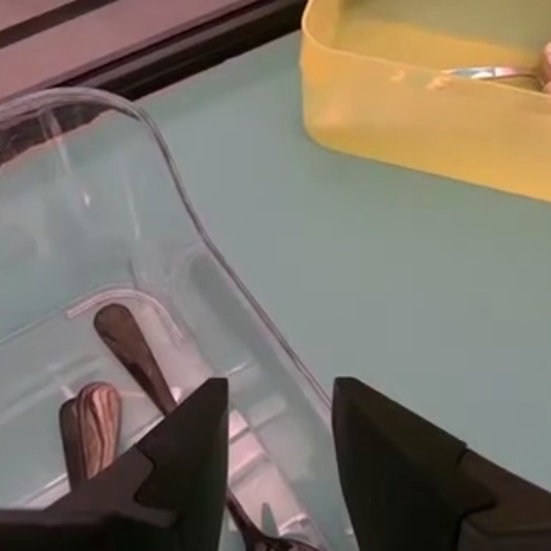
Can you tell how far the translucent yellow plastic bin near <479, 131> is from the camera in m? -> The camera sees the translucent yellow plastic bin near <479, 131> at a depth of 0.249 metres.
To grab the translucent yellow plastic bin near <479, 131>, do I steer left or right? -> Relative to the end effector, the translucent yellow plastic bin near <479, 131> falls on the right.
